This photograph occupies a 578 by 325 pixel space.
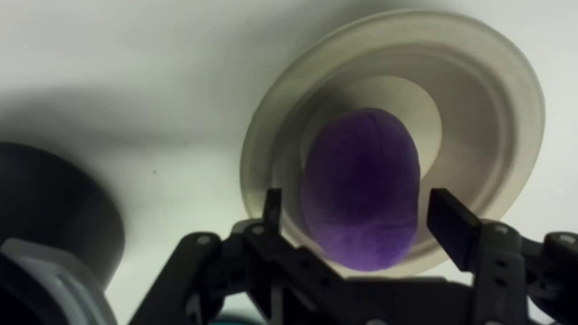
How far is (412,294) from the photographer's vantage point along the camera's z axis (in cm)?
9.1

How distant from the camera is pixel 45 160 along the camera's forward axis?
17.9 centimetres

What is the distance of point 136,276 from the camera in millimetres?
238

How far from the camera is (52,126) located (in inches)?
7.07

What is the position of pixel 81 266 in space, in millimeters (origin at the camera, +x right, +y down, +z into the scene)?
(-83, 40, 131)

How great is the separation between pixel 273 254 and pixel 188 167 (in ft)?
0.39

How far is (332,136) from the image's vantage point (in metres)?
0.14

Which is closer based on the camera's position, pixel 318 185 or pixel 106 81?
pixel 318 185

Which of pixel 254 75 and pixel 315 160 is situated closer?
pixel 315 160

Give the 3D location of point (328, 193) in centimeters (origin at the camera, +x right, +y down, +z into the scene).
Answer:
(1.6, 1.3, 14.4)

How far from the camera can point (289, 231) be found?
0.618ft

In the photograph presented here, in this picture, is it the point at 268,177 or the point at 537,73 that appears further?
the point at 537,73

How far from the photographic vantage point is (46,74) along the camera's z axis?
0.17 metres

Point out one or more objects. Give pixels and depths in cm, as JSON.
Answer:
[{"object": "bowl", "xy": [526, 108], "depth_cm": 16.1}]

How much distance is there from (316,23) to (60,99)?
0.455ft

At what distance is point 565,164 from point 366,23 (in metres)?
0.19

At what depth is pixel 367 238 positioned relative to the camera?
14.4cm

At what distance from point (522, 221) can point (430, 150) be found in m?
0.11
